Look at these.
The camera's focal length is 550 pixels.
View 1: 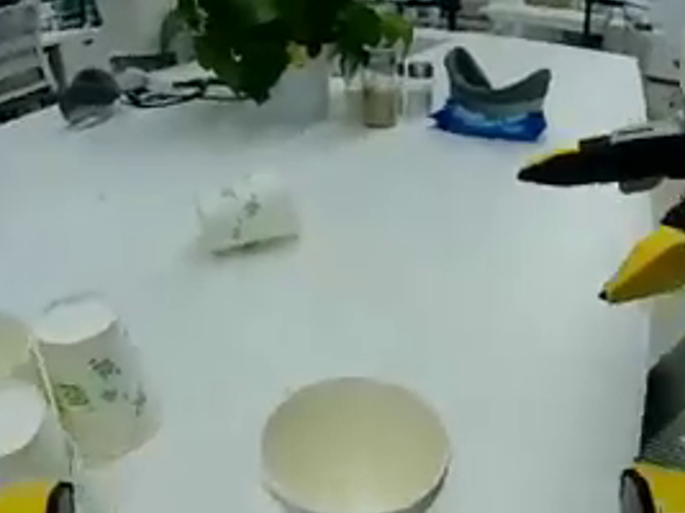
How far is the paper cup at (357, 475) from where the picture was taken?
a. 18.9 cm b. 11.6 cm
a

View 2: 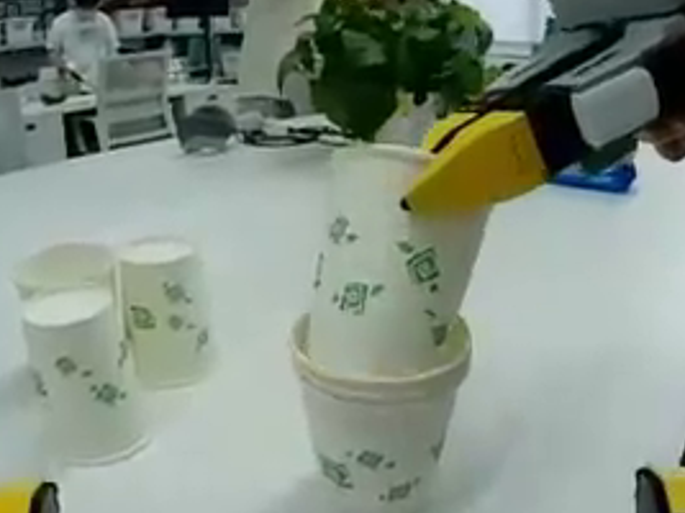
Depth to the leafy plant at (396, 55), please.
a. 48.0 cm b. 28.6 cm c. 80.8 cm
c

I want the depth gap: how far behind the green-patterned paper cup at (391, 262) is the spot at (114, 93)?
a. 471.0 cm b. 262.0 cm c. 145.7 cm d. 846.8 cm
b

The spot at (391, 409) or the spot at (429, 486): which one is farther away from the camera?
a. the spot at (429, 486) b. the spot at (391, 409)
a

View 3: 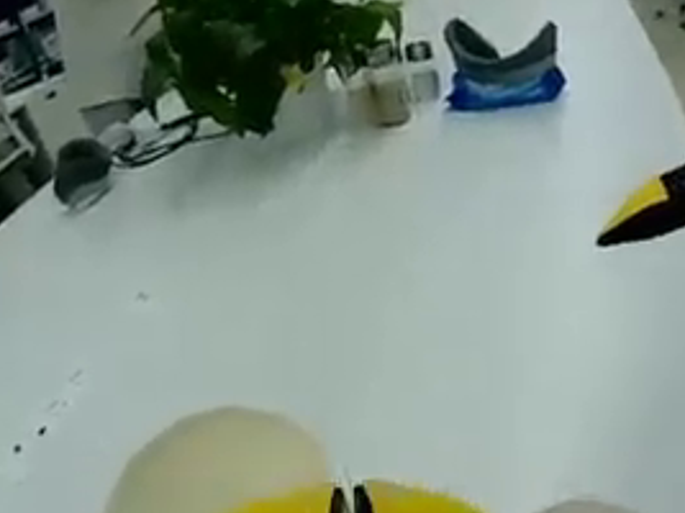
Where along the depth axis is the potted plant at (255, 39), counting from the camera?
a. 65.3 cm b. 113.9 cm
a

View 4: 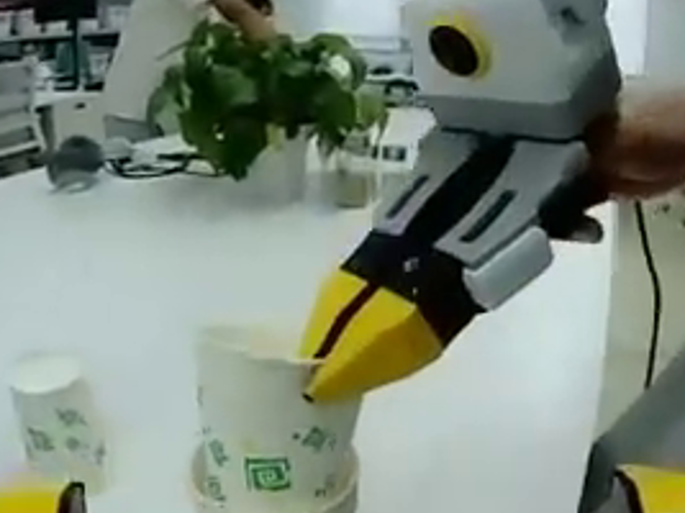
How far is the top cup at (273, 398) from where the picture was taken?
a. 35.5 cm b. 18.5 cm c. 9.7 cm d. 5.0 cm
b

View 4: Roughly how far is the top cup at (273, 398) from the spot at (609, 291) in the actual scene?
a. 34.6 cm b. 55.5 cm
b

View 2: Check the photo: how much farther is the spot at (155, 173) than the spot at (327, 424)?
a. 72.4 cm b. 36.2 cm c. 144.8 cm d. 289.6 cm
a

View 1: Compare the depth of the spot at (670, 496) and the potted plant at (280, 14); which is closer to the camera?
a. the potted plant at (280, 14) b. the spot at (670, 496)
b

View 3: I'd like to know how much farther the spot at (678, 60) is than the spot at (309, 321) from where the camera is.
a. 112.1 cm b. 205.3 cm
b

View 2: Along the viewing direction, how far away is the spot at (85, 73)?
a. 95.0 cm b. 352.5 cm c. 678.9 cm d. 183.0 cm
b

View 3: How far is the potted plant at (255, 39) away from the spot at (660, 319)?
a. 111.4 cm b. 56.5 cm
b

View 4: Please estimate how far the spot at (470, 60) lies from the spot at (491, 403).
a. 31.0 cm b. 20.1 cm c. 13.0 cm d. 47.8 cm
a

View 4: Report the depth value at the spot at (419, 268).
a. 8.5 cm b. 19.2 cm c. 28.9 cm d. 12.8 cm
b

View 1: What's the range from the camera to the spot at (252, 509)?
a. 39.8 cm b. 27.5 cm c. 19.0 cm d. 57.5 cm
b

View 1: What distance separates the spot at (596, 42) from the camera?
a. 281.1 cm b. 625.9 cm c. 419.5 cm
a

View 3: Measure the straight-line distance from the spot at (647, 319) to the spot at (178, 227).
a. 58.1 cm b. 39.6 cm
a

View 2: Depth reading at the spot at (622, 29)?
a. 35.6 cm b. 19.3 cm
b

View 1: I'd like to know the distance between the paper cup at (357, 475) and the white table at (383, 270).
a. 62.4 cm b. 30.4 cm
b

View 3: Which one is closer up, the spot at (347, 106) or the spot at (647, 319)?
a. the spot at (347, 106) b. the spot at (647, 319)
b

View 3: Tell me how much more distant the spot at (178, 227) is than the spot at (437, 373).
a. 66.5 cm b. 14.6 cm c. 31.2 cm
c

